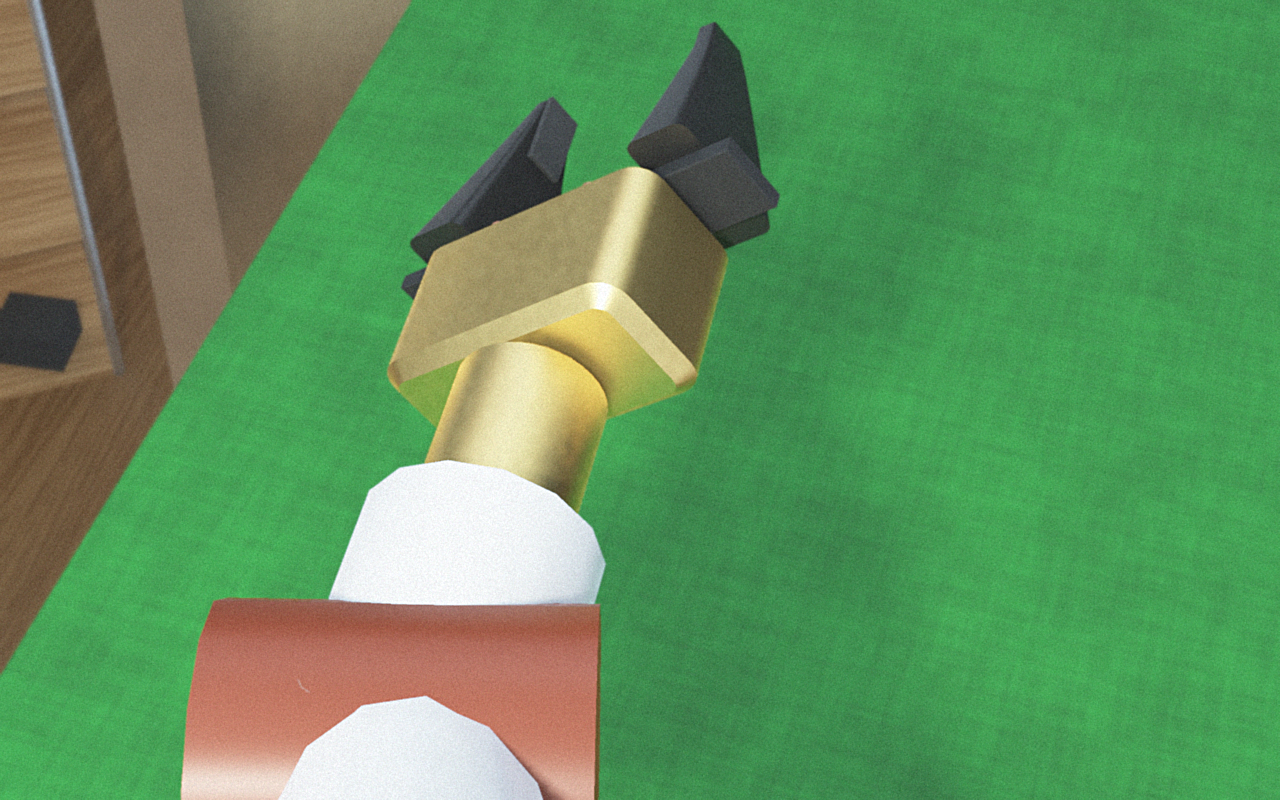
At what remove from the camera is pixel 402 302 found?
1.08m

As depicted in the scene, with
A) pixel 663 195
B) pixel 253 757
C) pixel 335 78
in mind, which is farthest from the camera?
pixel 335 78

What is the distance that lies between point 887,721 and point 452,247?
14.13 inches

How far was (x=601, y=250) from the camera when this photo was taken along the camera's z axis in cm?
59.3

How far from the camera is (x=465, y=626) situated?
1.698 ft

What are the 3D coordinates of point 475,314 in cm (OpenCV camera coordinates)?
(-4.4, -2.3, 61.3)

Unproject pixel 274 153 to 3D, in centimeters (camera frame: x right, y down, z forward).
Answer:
(-29.5, -19.9, 184.3)

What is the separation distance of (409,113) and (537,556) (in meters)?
0.65

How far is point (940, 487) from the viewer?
100.4 centimetres

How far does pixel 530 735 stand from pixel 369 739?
0.04 m

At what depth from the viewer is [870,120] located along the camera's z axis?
1.17 metres

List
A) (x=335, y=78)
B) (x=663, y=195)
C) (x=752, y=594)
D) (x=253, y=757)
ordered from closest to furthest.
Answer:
(x=253, y=757) → (x=663, y=195) → (x=752, y=594) → (x=335, y=78)

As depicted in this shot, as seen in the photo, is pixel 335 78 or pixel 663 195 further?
pixel 335 78

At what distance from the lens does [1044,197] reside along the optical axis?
3.707 feet

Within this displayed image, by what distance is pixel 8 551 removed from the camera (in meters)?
2.14

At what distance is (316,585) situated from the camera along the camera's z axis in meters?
0.96

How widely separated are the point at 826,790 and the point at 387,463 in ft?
0.82

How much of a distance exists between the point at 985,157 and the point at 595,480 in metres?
0.29

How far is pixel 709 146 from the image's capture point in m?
0.61

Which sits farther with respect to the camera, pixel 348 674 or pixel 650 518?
pixel 650 518

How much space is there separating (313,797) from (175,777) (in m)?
0.45

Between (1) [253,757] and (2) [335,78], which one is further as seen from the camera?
(2) [335,78]

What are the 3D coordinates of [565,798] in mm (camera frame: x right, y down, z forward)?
(-16, 86, 493)
